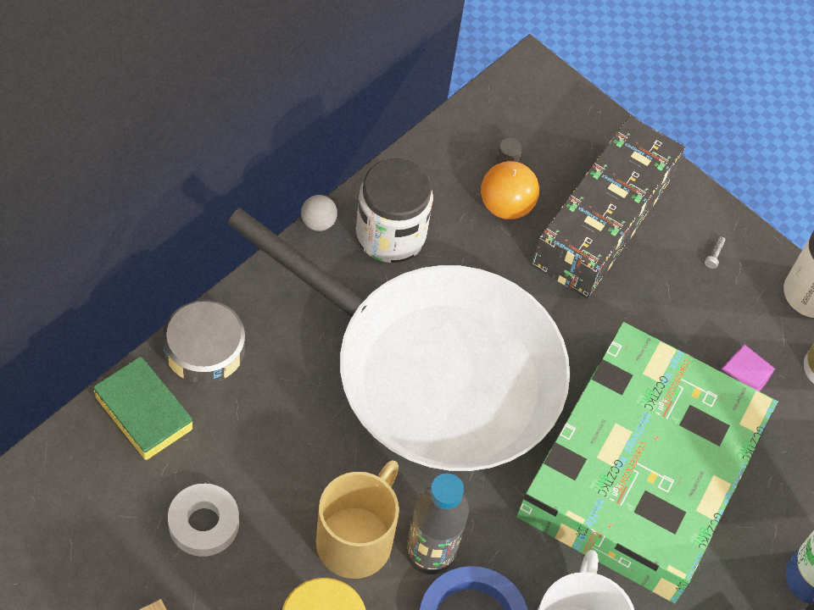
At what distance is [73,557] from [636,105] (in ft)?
5.085

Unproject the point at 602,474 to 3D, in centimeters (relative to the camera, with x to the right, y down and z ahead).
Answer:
(19.5, 16.9, 159.4)

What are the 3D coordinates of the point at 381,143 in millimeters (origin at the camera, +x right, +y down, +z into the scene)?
(-34, -215, 2128)

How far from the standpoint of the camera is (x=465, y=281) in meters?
1.726

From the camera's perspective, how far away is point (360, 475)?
1.545 metres

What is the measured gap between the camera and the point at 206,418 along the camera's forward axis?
165.7 cm

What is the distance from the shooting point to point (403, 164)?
5.614 feet

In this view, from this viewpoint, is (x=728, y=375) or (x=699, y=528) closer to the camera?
(x=699, y=528)

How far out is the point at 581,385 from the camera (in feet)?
5.617

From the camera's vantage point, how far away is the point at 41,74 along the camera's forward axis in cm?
142.7

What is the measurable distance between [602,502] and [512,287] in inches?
10.47

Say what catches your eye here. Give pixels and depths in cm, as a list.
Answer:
- bolt (714, 256): 179.3 cm
- bottle (437, 525): 149.0 cm

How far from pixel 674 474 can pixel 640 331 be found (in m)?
0.163

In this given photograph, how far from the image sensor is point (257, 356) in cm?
169.7

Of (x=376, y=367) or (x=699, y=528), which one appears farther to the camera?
(x=376, y=367)

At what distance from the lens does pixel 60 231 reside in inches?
64.61

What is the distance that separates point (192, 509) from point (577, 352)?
0.448 meters
